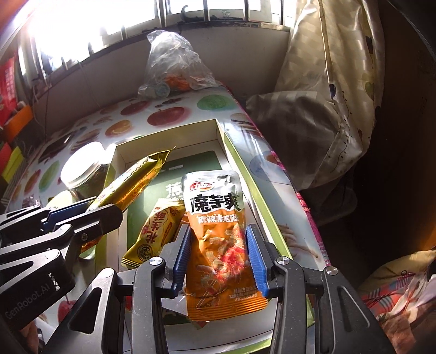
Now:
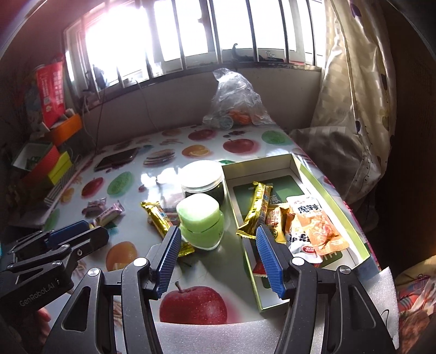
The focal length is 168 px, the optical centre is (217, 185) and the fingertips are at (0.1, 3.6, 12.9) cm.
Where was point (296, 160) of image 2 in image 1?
[220, 127]
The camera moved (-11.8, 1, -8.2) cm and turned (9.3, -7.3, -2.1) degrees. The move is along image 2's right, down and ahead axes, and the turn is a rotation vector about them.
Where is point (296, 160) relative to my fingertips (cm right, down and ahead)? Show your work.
Match in image 1: (220, 127)
Lens distortion: too large to triangulate
Depth by eye ≈ 29.6 cm
Right of the camera ≈ 15.2 cm
Down from the camera ≈ -4.8 cm
Offset = (right, down, depth) − fingertips = (15.2, -4.8, 29.6) − (0.1, 3.6, 12.9) = (15.1, -8.4, 16.7) cm
Would the fingertips close on that exact spot? no
